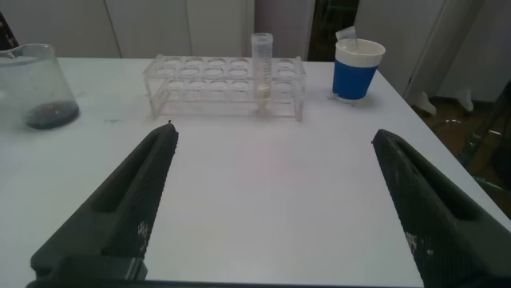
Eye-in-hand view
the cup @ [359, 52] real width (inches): 2.5
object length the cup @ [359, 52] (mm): 104
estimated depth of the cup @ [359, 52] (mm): 435
